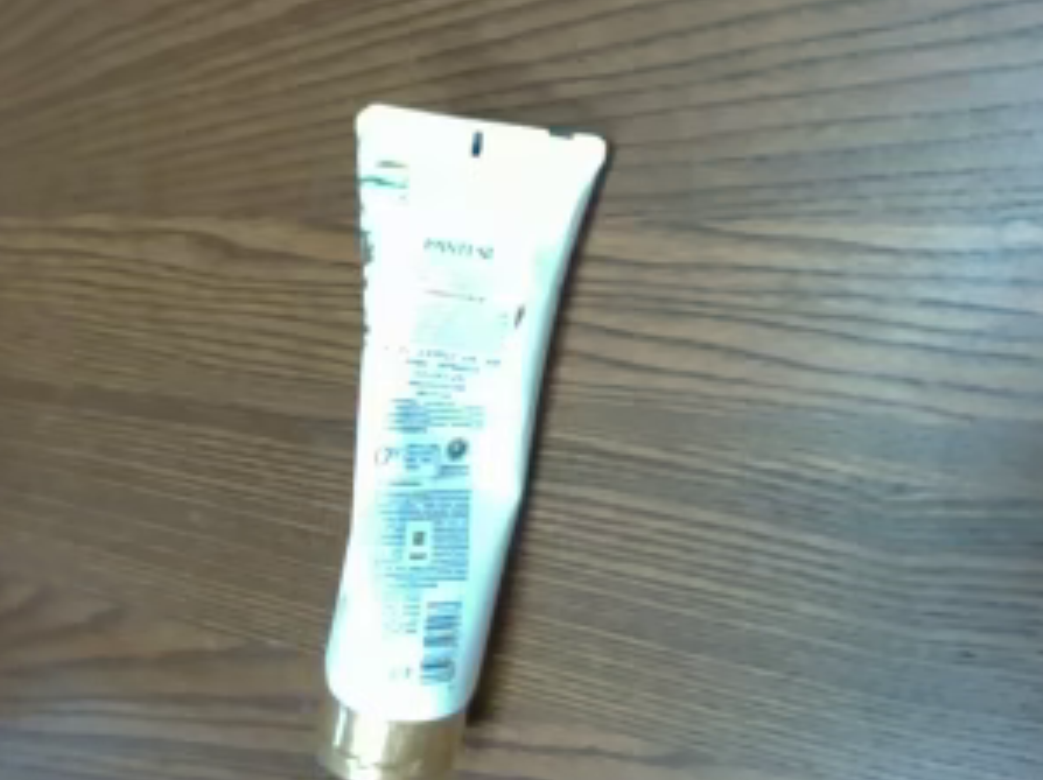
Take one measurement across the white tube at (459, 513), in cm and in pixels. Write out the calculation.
Actual span ≈ 20.8 cm
Edges: (444, 772), (482, 123)
Span in pixels = √((482 - 444)² + (772 - 123)²) = 650 px
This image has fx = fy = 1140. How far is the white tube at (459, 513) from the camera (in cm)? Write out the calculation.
Depth = focal length × actual span / span in pixels = 1140 × 20.8 / 650 = 36.5 cm
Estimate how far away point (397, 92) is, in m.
0.403
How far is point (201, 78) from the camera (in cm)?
45.2
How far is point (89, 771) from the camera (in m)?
0.489
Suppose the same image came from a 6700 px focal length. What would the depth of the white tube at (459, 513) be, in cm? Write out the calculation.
Depth = focal length × actual span / span in pixels = 6700 × 20.8 / 650 = 214.4 cm
